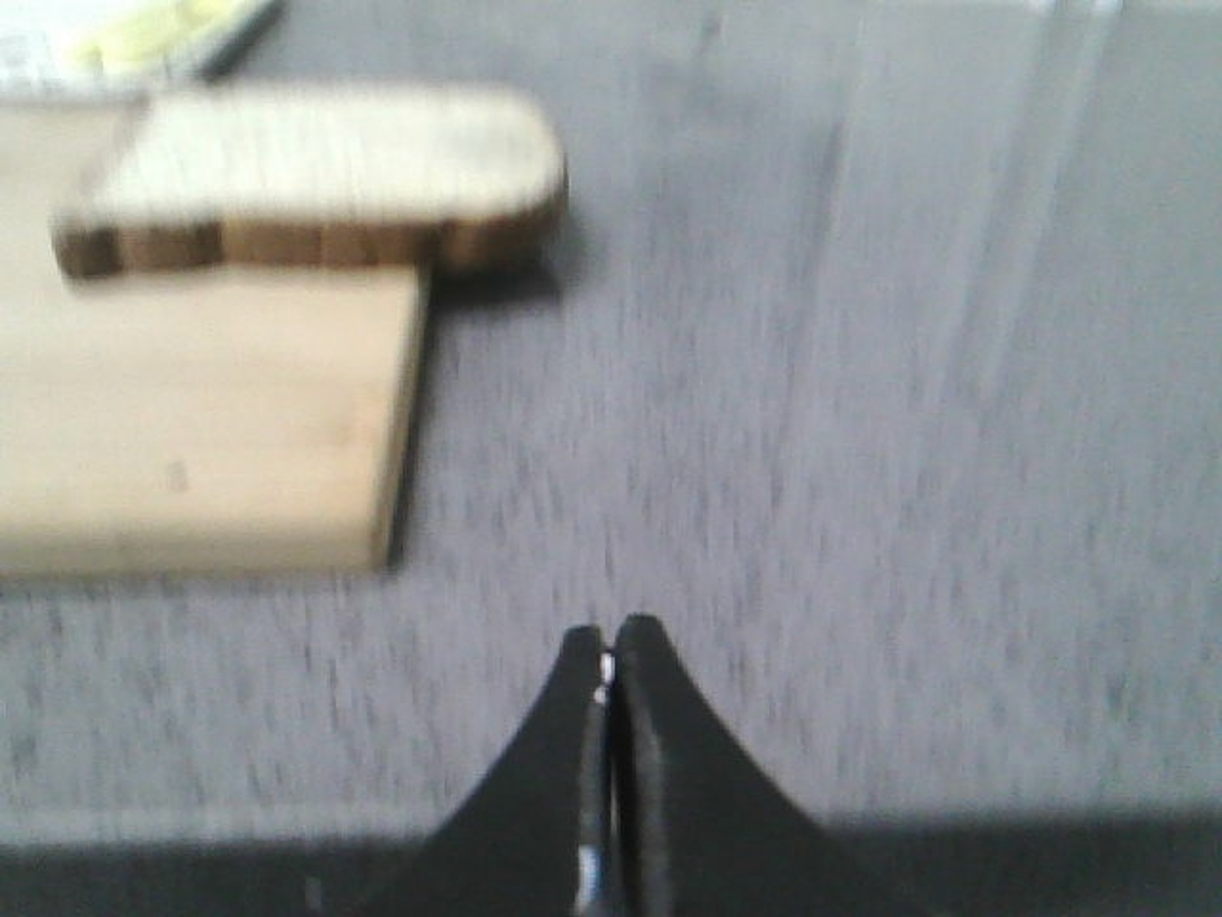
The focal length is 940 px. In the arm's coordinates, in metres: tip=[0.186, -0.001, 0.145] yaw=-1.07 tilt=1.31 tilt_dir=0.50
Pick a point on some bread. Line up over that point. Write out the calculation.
Bread: at (329, 176)
Going straight down, the gripper lands at: (625, 905)
Gap right in the picture ≈ -0.087 m
Gap up in the picture ≈ 0.199 m
Picture right, in the arm's axes = (cos(yaw), sin(yaw)) = (cos(-1.07), sin(-1.07)) = (0.480, -0.877)
Picture up, in the arm's axes = (-sin(yaw), cos(yaw)) = (0.877, 0.480)
Move = gap right × picture right + gap up × picture up = -0.087 × (0.480, -0.877) + 0.199 × (0.877, 0.480) = (0.133, 0.172) m
New position = tip + move = (0.186, -0.001) + (0.133, 0.172) = (0.319, 0.171) m
Distance to move = √(0.133² + 0.172²) = 0.217 m
Lined up to begin with (within 0.02 m)? 0.217 ≥ 0.02, so no
